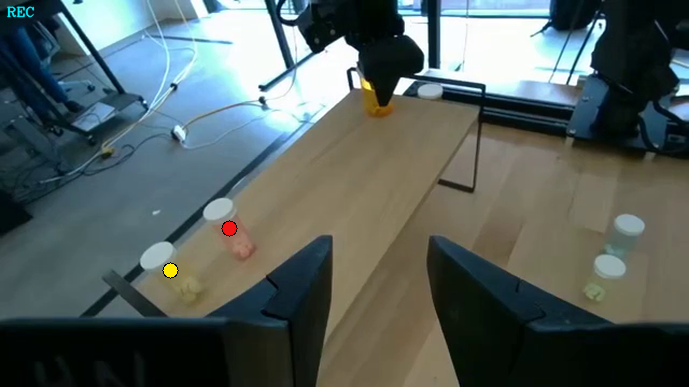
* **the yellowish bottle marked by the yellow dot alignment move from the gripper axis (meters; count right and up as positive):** [-0.16, -0.10]
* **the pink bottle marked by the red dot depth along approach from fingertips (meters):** 0.19
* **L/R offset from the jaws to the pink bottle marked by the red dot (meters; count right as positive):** -0.12
